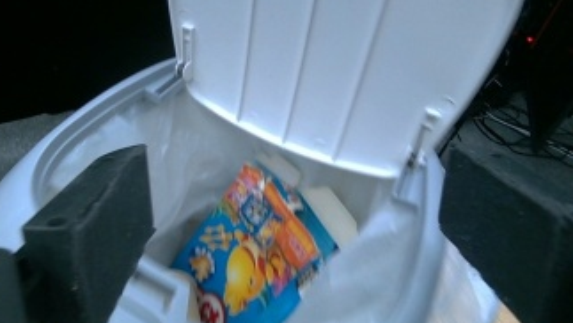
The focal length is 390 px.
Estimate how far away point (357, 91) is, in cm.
20.0
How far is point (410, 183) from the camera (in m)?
0.20
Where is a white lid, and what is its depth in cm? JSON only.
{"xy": [348, 16], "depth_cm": 18.5}
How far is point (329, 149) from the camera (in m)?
0.23
